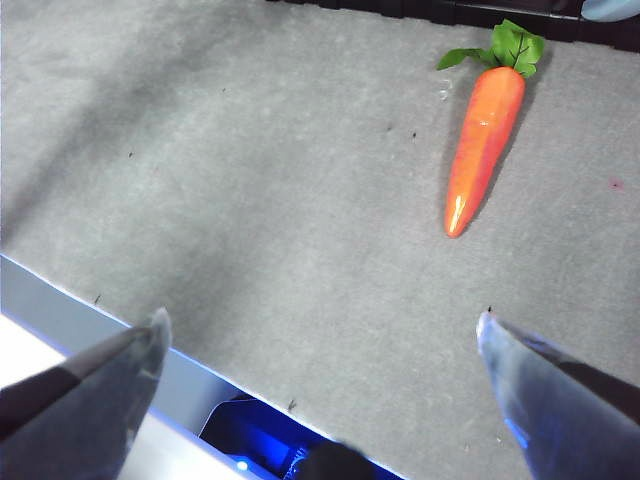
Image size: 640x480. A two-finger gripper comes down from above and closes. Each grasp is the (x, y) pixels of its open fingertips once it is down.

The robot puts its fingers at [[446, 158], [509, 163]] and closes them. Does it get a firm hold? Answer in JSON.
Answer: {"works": true}

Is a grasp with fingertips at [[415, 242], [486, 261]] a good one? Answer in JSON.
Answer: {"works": false, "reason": "misses"}

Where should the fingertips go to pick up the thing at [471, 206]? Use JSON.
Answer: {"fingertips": [[443, 155], [512, 167]]}

